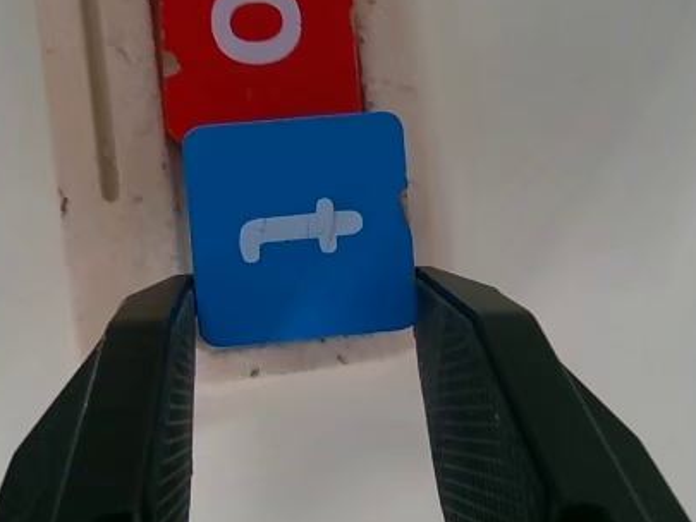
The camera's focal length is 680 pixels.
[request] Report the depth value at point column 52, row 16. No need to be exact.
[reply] 0.10 m.
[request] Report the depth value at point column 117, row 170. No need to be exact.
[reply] 0.11 m.
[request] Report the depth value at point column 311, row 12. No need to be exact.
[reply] 0.11 m.
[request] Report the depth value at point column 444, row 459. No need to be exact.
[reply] 0.09 m.
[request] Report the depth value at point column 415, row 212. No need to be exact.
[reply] 0.11 m.
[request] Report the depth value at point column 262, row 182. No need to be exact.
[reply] 0.09 m.
